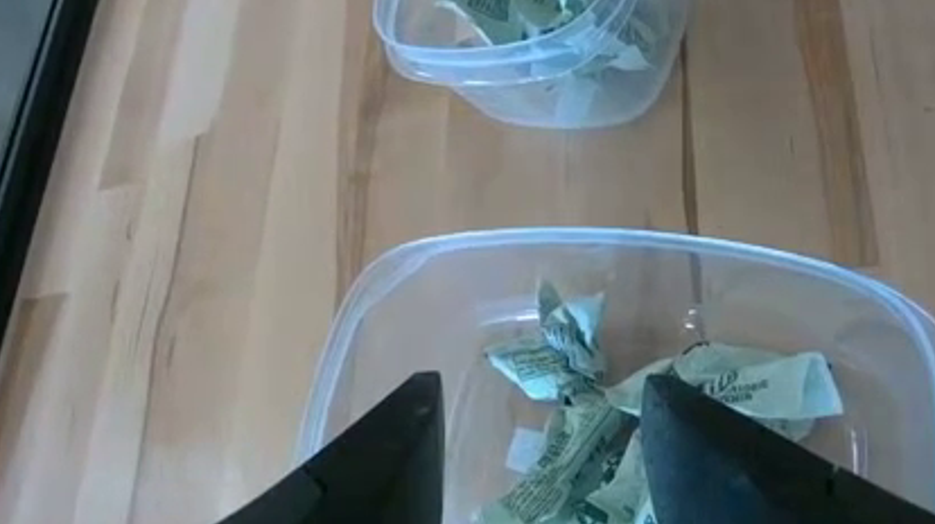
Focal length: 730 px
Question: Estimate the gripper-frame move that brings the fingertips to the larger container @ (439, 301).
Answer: Left by 2.3 centimeters, down by 3.4 centimeters, forward by 12.8 centimeters

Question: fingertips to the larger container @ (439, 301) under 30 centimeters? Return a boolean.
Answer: True

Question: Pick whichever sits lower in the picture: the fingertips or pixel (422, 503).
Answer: Pixel (422, 503)

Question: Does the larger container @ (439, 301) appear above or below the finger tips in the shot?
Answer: Above

